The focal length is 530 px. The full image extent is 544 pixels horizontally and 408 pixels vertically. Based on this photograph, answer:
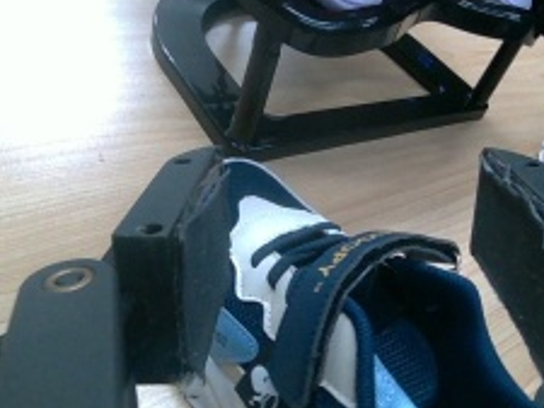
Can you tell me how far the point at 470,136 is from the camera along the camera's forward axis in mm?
435

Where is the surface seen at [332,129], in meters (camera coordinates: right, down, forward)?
(0.044, -0.053, 0.369)

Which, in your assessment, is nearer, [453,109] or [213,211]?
[213,211]

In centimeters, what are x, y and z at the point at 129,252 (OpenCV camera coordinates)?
(-2.0, 0.7, 7.8)

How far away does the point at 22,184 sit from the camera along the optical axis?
11.05 inches

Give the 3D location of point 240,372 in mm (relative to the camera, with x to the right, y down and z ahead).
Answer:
(-11, 63, 197)

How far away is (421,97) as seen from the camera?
1.425 feet

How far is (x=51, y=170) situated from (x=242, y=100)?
0.364 ft

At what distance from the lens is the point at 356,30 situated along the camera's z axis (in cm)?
27.7

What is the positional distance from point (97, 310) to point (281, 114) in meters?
0.325

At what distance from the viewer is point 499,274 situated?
0.330 ft

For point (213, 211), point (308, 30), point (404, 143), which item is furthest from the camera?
point (404, 143)

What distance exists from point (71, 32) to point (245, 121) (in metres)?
0.162

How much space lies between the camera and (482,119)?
46.3cm

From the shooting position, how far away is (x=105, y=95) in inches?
13.64

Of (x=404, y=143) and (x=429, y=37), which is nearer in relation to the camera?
(x=404, y=143)

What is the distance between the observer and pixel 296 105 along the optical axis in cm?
39.7

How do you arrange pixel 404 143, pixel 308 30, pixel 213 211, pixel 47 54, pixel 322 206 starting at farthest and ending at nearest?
pixel 404 143 → pixel 47 54 → pixel 322 206 → pixel 308 30 → pixel 213 211

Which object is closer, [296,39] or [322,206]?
[296,39]

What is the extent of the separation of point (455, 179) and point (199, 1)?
0.843 ft

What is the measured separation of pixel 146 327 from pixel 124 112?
10.99 inches

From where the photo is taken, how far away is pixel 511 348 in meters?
0.284

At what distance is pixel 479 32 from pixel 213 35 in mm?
209
